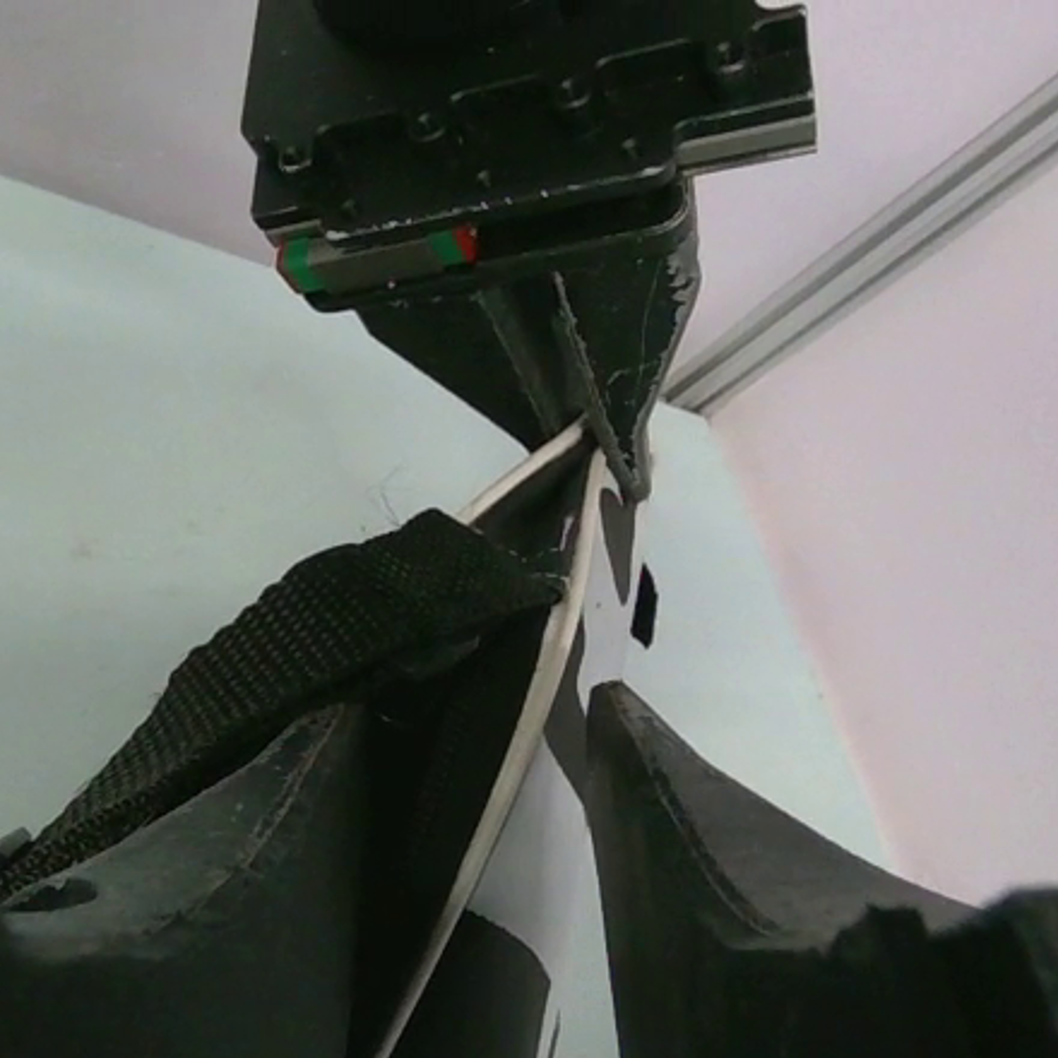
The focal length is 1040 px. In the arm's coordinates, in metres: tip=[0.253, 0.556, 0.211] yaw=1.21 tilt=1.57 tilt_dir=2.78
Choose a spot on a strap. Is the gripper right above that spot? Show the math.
Strap: pixel (383, 607)
Spot straight below the gripper: (475, 703)
Gap right in the picture ≈ -0.019 m
Gap up in the picture ≈ 0.007 m
Picture right, in the arm's axes = (cos(yaw), sin(yaw)) = (cos(1.21), sin(1.21)) = (0.353, 0.936)
Picture up, in the arm's axes = (-sin(yaw), cos(yaw)) = (-0.936, 0.353)
Move = gap right × picture right + gap up × picture up = -0.019 × (0.353, 0.936) + 0.007 × (-0.936, 0.353) = (-0.013, -0.015) m
Goal = tip + move = (0.253, 0.556) + (-0.013, -0.015) = (0.240, 0.541) m
Distance to move = √((-0.013)² + (-0.015)²) = 0.01985 m
Lined up (within 0.02 m)? 0.01985 < 0.02, so yes
